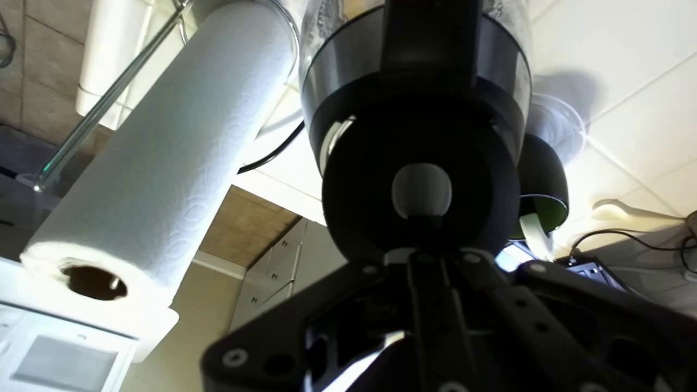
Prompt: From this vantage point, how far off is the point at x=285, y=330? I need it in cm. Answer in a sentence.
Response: The distance between the lens and the point at x=285, y=330 is 9.3 cm.

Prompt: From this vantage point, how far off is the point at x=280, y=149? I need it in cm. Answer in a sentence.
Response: The distance between the lens and the point at x=280, y=149 is 51.5 cm.

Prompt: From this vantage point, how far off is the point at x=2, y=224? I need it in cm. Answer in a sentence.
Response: The distance between the lens and the point at x=2, y=224 is 181.6 cm.

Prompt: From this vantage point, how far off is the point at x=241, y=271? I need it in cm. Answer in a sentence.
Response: The distance between the lens and the point at x=241, y=271 is 242.0 cm.

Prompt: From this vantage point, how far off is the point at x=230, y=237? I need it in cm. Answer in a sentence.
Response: The distance between the lens and the point at x=230, y=237 is 226.8 cm.

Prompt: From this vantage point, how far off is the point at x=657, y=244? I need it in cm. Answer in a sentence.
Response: The distance between the lens and the point at x=657, y=244 is 62.2 cm.

